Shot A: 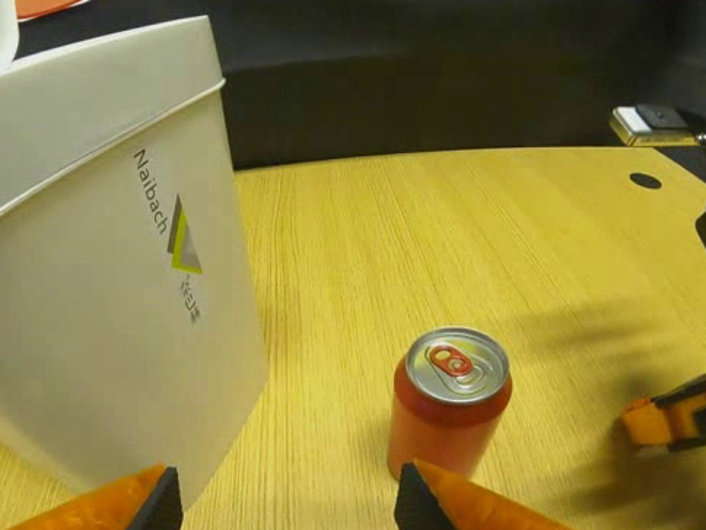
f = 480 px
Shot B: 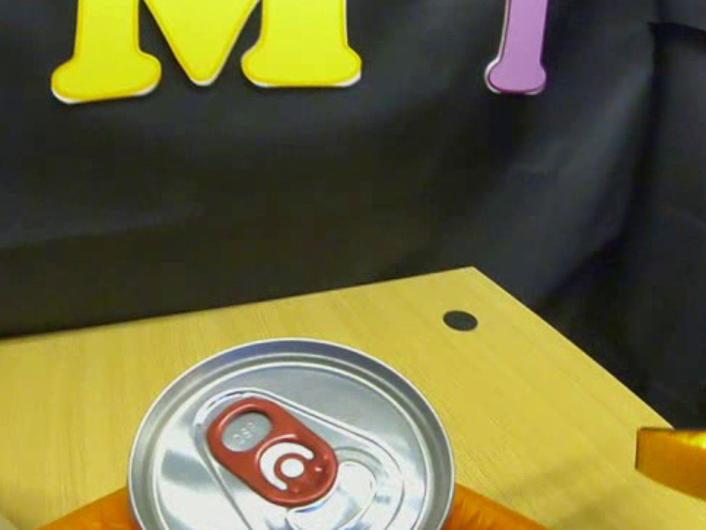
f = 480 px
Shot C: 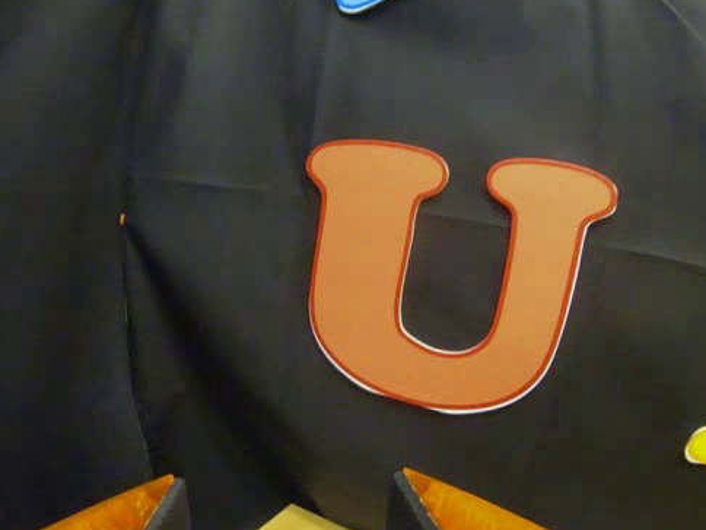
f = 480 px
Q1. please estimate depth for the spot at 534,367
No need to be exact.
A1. I'd say 394 millimetres.

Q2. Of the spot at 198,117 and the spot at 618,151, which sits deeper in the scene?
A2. My answer is the spot at 198,117.

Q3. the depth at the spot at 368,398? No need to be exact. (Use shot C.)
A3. Roughly 465 millimetres from the viewpoint.

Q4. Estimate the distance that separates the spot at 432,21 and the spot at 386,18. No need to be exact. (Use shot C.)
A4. It's about 50 millimetres.

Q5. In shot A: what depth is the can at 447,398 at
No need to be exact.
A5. 199 millimetres, roughly.

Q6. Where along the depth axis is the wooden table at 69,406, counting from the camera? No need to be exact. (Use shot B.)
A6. Estimated at 419 millimetres.

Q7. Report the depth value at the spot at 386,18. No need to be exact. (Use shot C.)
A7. The camera is 422 millimetres from the spot at 386,18.

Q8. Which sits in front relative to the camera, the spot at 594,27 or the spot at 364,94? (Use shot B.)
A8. The spot at 364,94, by the look of it.

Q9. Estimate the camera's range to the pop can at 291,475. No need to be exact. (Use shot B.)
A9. The depth is 93 millimetres.

